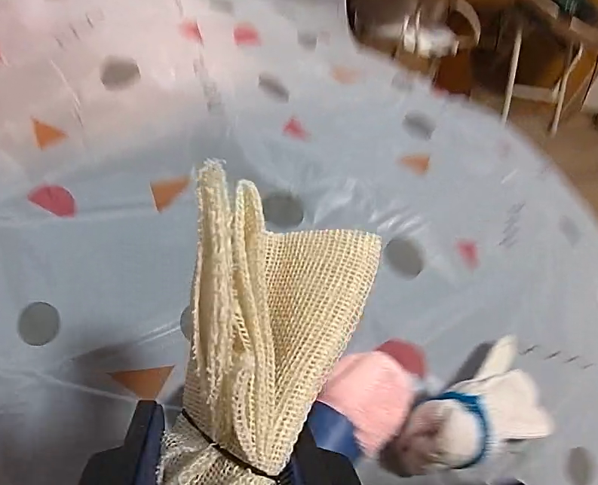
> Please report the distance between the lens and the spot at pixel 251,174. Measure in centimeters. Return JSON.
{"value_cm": 33.1}
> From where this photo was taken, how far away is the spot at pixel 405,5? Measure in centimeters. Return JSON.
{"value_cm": 79.0}
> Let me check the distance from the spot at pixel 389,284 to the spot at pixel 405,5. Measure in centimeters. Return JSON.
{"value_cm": 69.1}
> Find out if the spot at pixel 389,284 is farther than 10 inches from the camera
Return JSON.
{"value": true}
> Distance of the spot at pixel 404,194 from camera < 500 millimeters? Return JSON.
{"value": true}
